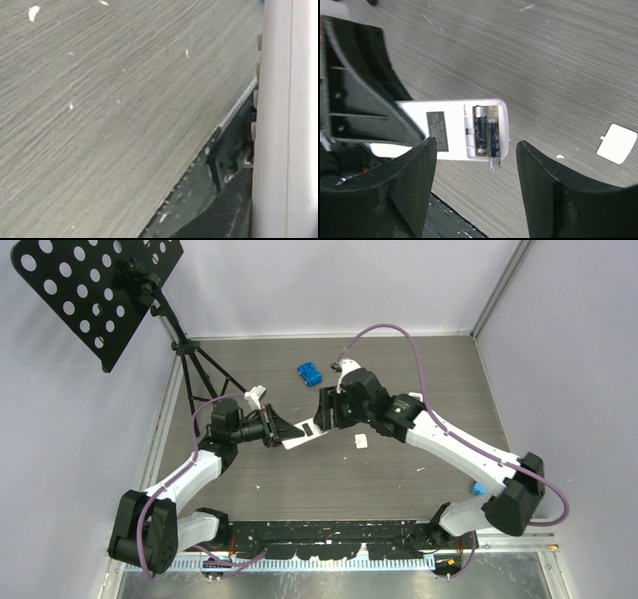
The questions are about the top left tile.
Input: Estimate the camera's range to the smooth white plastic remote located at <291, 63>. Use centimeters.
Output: 12.6cm
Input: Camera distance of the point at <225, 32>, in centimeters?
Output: 54.8cm
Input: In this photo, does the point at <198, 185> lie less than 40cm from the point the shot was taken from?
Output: no
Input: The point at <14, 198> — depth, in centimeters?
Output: 31.5cm
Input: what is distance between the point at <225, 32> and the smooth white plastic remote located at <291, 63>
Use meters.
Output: 0.431m
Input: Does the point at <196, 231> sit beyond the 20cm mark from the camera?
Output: no
